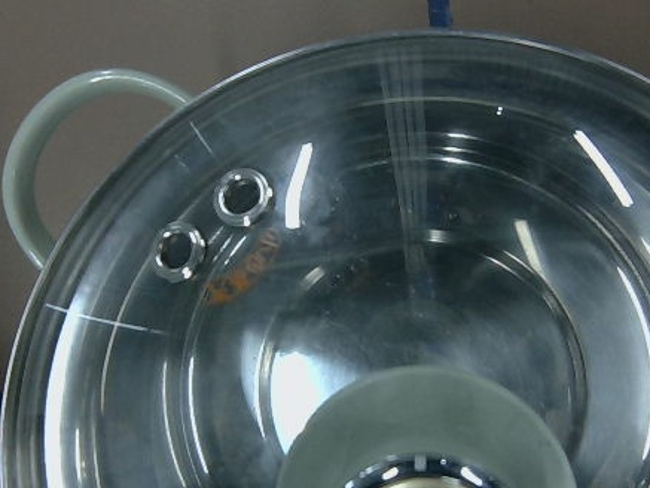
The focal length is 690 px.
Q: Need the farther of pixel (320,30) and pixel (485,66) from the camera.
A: pixel (320,30)
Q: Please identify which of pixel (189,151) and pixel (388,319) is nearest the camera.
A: pixel (189,151)
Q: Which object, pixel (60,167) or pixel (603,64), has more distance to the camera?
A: pixel (60,167)
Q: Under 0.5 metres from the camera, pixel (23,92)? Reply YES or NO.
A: YES
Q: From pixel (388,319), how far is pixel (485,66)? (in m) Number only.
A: 0.113
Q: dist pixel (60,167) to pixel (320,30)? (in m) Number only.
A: 0.140
